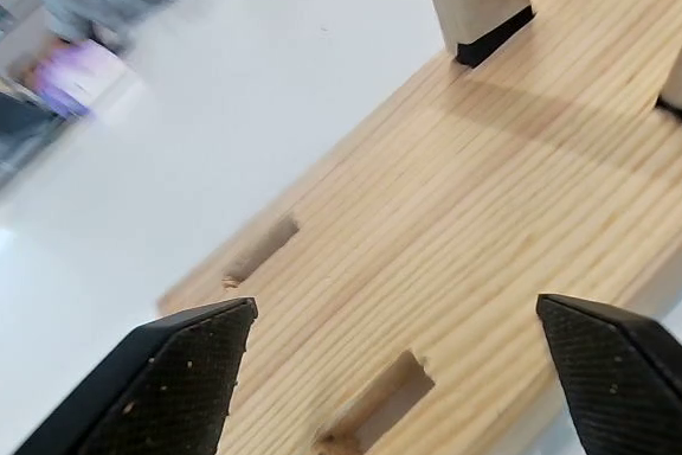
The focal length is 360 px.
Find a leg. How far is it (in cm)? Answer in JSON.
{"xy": [482, 7], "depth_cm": 14.8}
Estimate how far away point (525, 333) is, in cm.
9.6
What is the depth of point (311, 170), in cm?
17.0
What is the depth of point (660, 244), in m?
0.09
